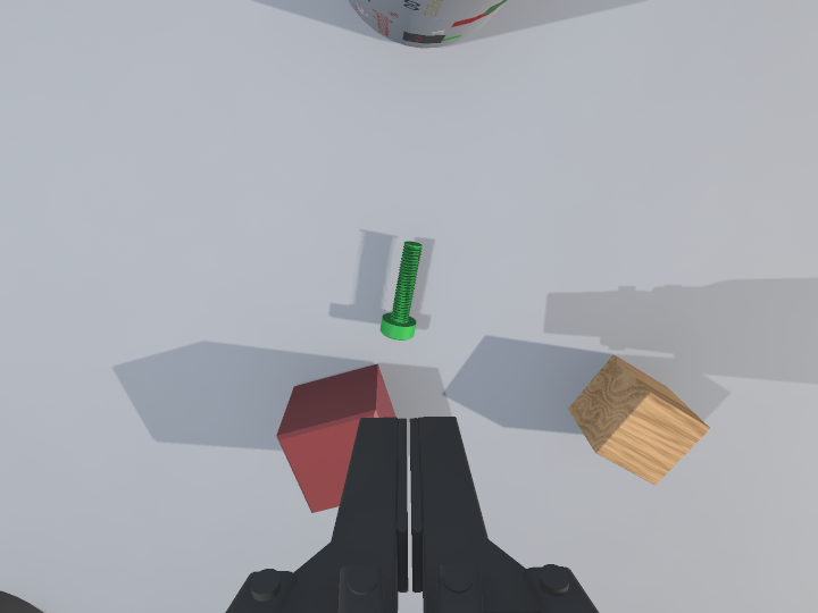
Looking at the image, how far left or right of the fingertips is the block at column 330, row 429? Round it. Left 3cm.
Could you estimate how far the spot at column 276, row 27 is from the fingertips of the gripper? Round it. 15cm.
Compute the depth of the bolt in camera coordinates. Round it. 21cm.
